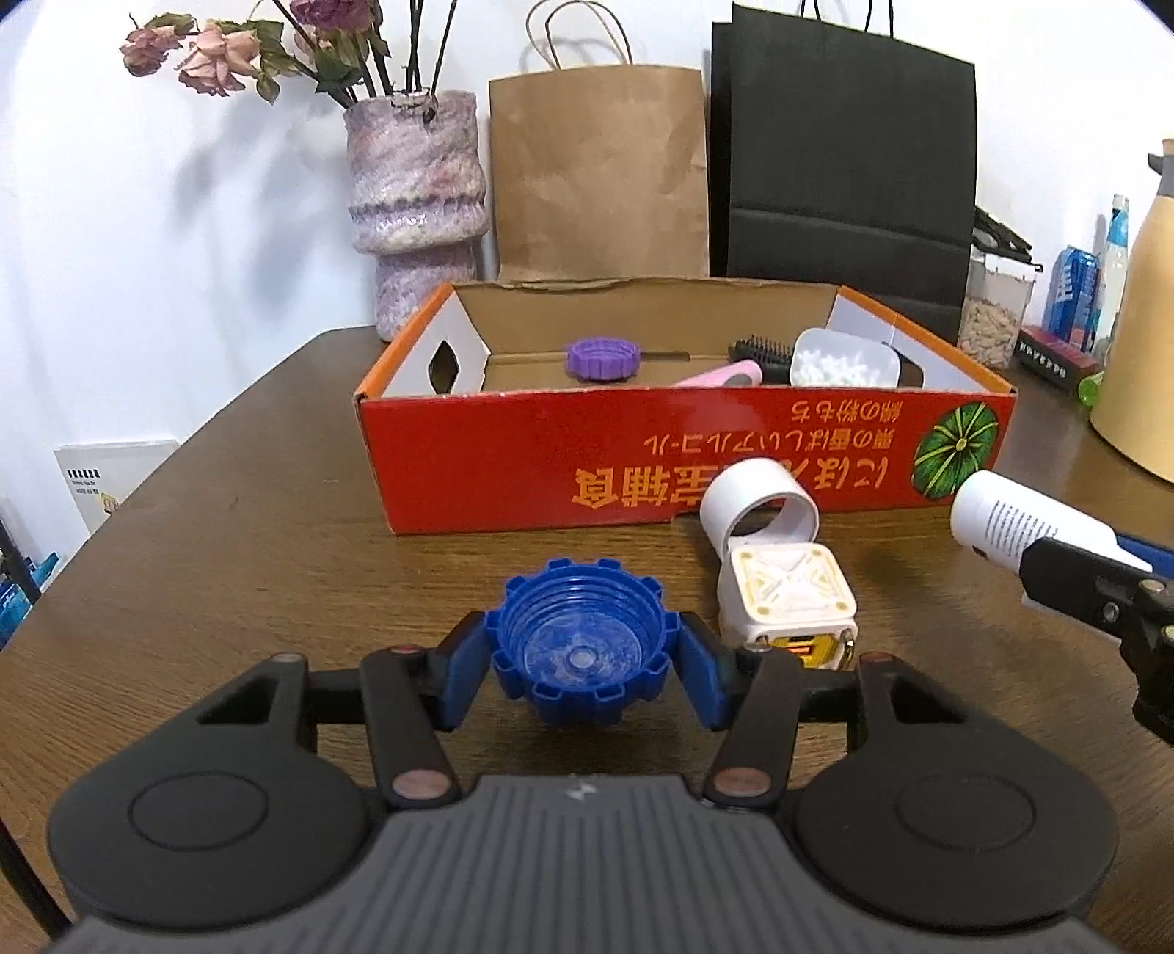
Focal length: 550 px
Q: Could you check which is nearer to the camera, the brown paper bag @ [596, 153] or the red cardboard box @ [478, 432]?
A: The red cardboard box
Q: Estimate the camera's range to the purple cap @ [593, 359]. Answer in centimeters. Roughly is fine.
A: 38 cm
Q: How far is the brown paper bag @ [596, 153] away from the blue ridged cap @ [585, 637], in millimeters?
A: 454 mm
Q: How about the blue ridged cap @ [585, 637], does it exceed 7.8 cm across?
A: No
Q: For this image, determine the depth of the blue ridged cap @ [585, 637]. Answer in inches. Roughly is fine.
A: 6 in
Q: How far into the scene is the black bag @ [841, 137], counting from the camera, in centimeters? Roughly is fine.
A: 37 cm
